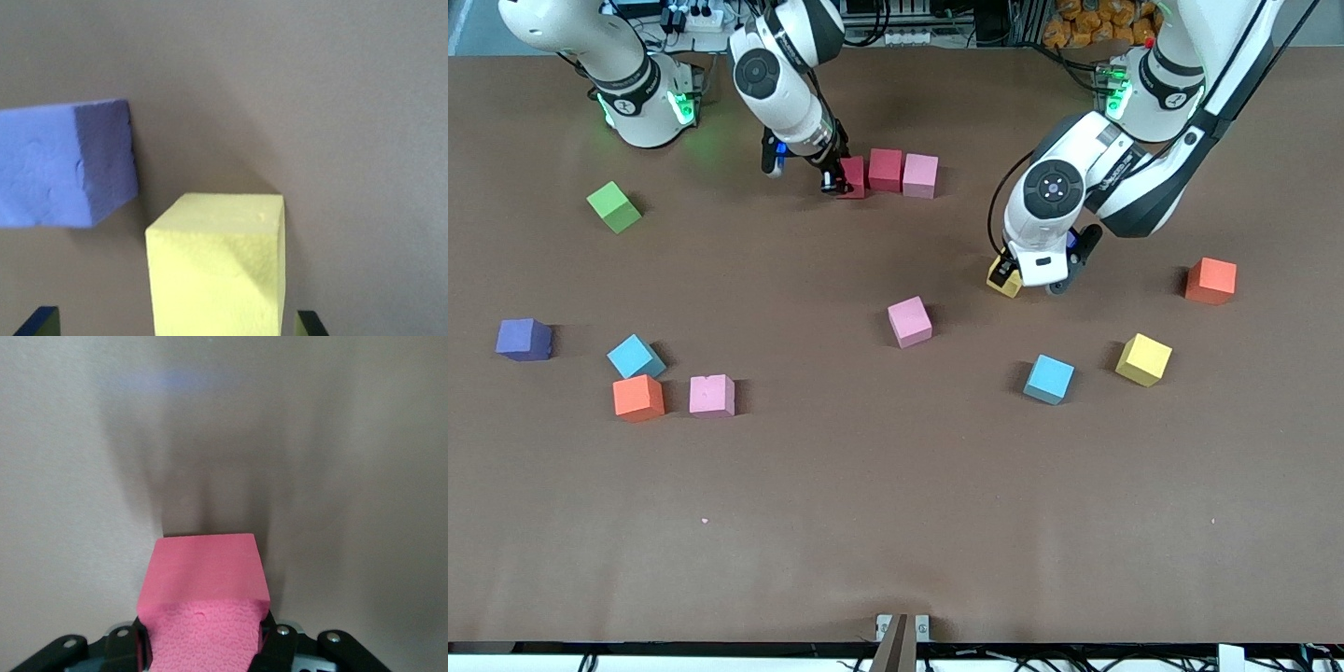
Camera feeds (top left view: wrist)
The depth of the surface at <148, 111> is 22.9 centimeters.
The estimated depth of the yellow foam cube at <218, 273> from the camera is 17.3 centimeters.
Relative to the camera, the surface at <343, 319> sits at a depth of 23.2 centimeters.
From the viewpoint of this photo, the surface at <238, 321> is 17.6 centimeters away.
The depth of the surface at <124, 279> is 25.7 centimeters.
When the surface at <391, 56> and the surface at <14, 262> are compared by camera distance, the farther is the surface at <14, 262>.
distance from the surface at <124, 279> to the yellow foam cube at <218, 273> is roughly 10.9 centimeters
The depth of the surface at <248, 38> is 21.0 centimeters.
